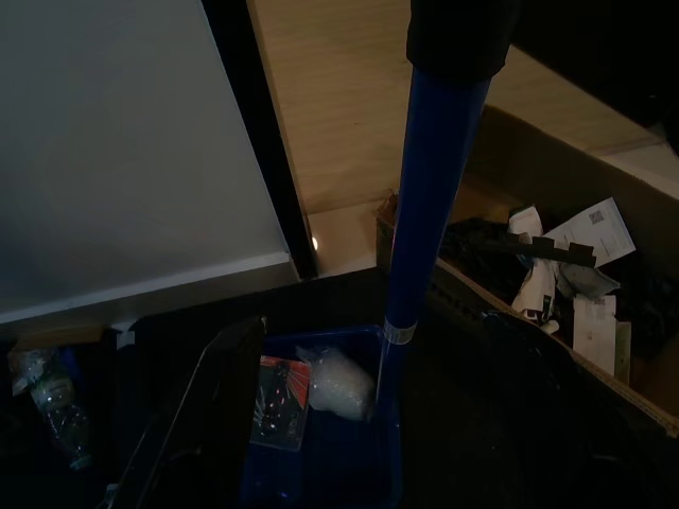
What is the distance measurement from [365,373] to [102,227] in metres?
0.396

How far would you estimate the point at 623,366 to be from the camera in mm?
558

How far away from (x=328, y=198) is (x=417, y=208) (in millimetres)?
688

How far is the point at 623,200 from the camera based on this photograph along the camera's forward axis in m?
0.605

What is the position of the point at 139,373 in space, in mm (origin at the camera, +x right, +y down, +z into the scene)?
(-301, 186, 653)

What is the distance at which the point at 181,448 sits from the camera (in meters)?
0.065

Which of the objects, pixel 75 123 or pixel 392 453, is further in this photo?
pixel 392 453

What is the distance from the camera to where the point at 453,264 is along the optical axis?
67.6 centimetres

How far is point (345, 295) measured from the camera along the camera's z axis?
728 mm

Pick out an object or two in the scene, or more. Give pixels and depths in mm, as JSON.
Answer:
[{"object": "long blue broom handle", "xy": [425, 202], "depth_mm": 137}]

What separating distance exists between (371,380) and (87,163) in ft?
1.463

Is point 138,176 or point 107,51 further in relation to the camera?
point 138,176

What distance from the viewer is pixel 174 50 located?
36.0 centimetres

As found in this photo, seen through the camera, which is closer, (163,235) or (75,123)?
(75,123)

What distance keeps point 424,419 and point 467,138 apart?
572 millimetres

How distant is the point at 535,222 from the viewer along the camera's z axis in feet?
2.179

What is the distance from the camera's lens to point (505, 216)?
2.480 ft

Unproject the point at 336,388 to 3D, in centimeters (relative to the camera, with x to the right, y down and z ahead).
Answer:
(0.0, 19.0, 59.7)
